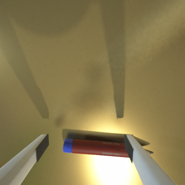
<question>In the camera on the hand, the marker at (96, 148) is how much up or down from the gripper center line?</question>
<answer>0.7 inches down</answer>
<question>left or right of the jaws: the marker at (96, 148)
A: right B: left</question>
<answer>A</answer>
